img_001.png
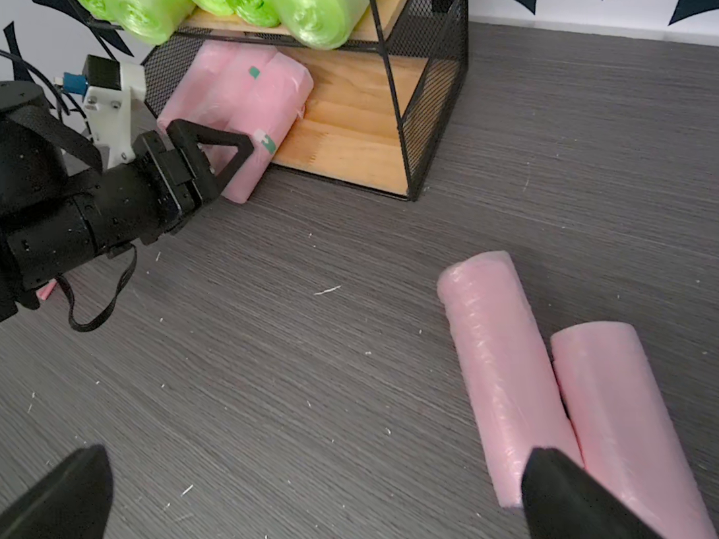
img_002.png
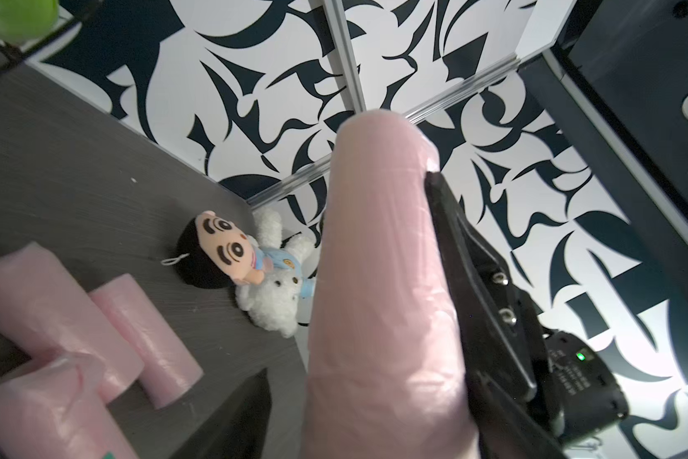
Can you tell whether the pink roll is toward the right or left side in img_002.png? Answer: left
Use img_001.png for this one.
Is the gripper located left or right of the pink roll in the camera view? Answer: left
